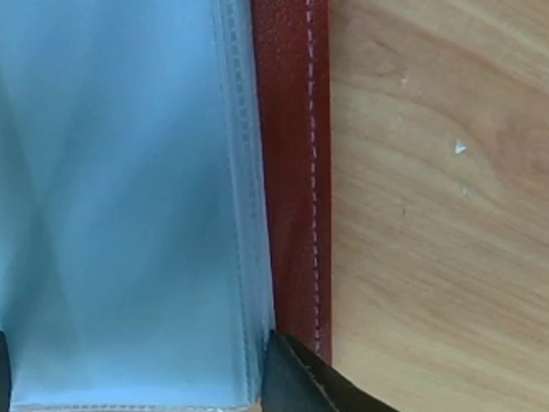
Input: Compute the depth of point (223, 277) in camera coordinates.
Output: 136 mm
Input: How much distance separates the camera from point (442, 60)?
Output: 137 mm
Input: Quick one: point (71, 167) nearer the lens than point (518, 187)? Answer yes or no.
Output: yes
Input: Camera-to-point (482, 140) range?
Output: 144 mm
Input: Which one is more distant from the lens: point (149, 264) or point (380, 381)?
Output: point (380, 381)
